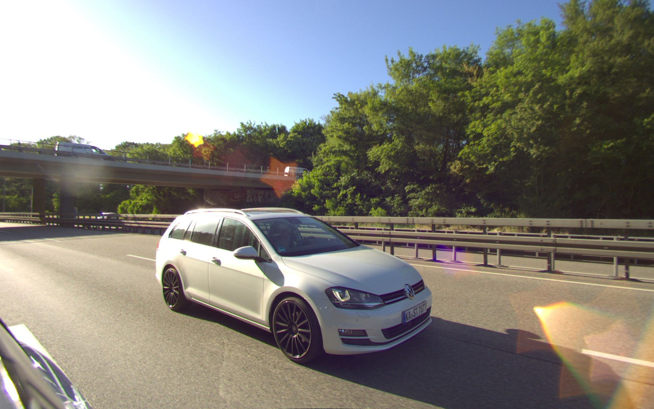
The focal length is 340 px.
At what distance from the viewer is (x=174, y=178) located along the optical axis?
38.7 m

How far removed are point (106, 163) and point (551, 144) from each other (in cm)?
3708

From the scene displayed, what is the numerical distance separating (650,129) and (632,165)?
221cm

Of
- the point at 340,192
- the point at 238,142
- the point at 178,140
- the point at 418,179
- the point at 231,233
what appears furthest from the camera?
the point at 238,142

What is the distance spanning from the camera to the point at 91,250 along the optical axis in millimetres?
12799

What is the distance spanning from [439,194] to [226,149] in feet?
144

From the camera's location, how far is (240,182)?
42.8 metres

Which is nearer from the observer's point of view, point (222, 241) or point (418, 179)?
point (222, 241)

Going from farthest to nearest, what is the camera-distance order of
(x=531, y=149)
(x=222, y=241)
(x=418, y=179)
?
(x=418, y=179) > (x=531, y=149) > (x=222, y=241)

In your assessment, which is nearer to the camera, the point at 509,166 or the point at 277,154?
the point at 509,166

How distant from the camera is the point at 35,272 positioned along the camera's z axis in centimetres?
829

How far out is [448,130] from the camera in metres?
26.1

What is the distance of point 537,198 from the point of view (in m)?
22.4

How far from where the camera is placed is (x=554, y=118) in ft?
71.0

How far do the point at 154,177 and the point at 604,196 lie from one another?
39.7 m

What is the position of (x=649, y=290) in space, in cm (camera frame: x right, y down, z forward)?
(541, 140, 562)

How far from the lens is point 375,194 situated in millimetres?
33244

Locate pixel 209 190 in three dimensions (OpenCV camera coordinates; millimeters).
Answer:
(-18092, -1980, 54803)

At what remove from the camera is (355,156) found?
34881 mm

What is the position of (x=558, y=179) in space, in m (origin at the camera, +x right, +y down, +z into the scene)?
(15.02, -1.51, 21.59)

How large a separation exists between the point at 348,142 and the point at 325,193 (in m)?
5.52

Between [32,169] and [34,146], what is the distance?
2.52 meters

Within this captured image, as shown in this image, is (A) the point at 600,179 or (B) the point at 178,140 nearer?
(A) the point at 600,179
